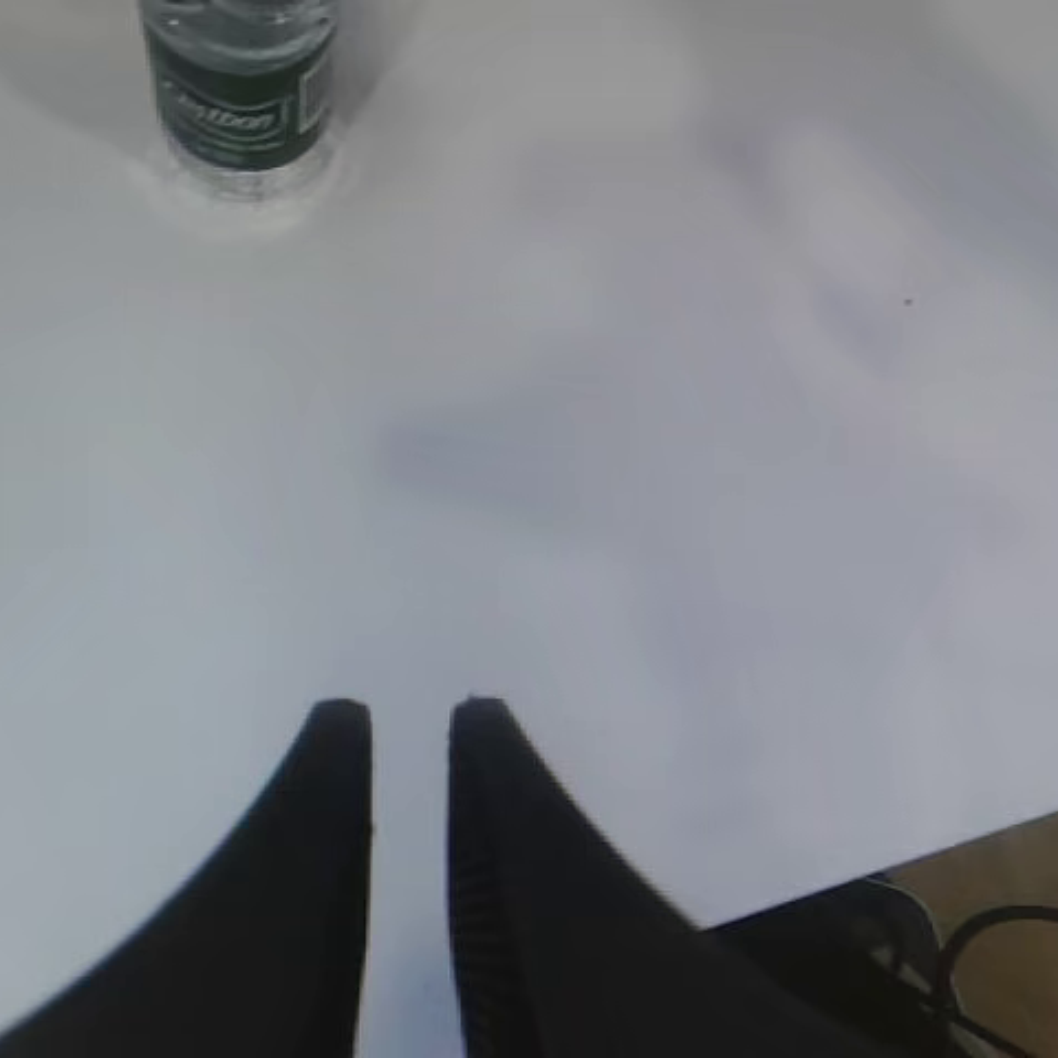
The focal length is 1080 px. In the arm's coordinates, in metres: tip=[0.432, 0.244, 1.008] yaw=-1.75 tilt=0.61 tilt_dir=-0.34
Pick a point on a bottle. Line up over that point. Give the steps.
Bottle: pixel (241, 67)
Going straight down, the gripper lands at: (316, 763)
Error right in the picture ≈ -0.030 m
Error up in the picture ≈ 0.193 m
Picture right, in the arm's axes = (cos(yaw), sin(yaw)) = (cos(-1.75), sin(-1.75)) = (-0.178, -0.984)
Picture up, in the arm's axes = (-sin(yaw), cos(yaw)) = (0.984, -0.178)
Move = error right × picture right + error up × picture up = -0.030 × (-0.178, -0.984) + 0.193 × (0.984, -0.178) = (0.195, -0.005) m
Target = tip + move = (0.432, 0.244) + (0.195, -0.005) = (0.627, 0.239) m
Distance to move = √(0.195² + (-0.005)²) = 0.195 m
Already lined up (within 0.02 m)? 0.195 ≥ 0.02, so no
